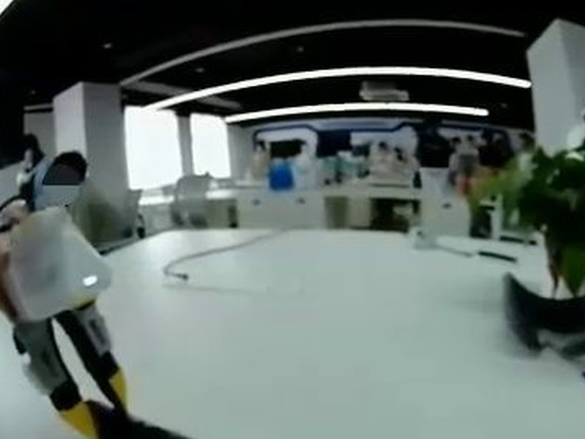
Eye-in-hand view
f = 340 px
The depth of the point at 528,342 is 35.1 cm.
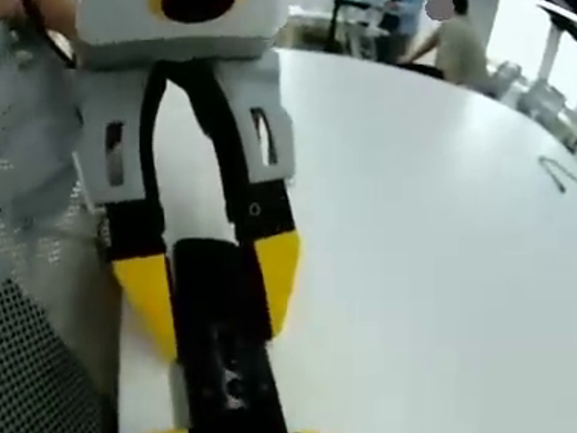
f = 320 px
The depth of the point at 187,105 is 34.1 cm.
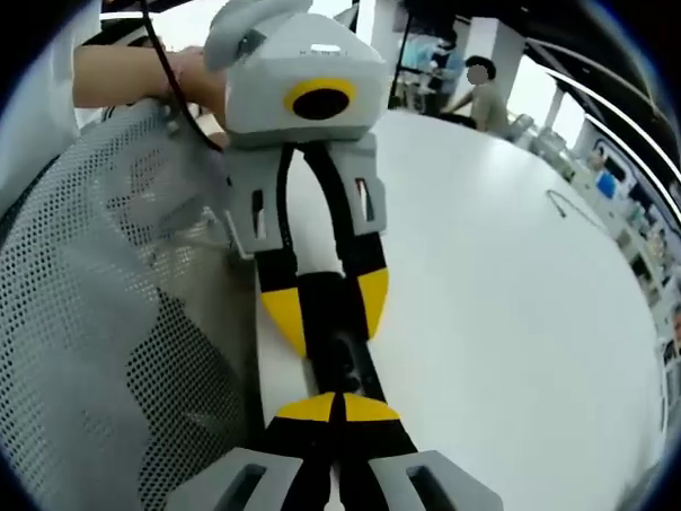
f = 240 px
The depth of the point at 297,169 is 30.1 cm.
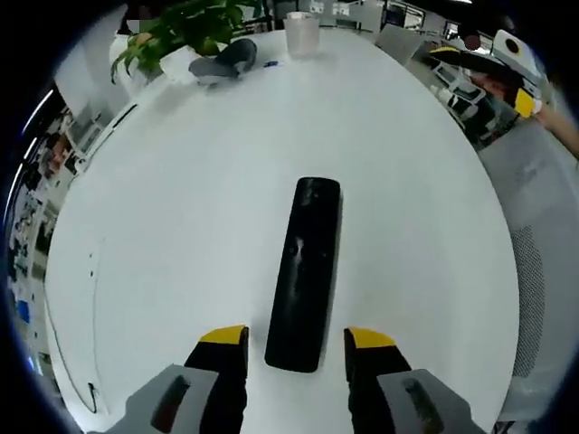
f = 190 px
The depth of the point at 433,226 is 15.1 cm.
